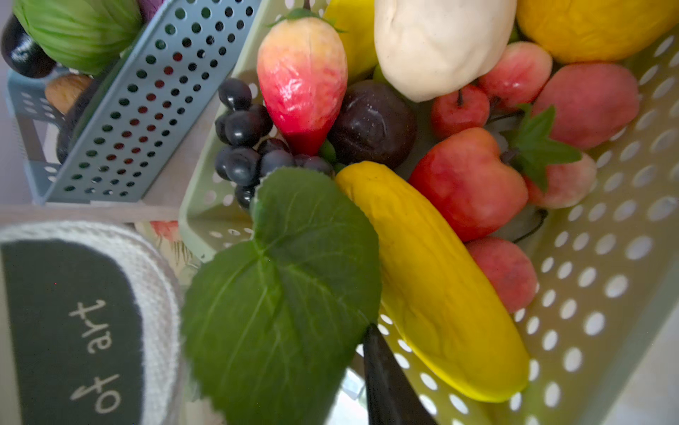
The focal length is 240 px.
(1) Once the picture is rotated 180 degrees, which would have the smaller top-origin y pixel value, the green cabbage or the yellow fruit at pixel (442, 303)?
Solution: the yellow fruit
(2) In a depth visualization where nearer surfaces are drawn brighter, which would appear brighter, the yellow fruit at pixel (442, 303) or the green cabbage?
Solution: the yellow fruit
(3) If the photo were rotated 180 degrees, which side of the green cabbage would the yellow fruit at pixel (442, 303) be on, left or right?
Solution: left
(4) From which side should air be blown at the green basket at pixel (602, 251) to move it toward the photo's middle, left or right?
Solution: right
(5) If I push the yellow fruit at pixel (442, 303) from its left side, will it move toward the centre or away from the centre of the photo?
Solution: away from the centre
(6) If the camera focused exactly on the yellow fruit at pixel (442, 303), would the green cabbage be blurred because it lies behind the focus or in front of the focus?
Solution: behind the focus
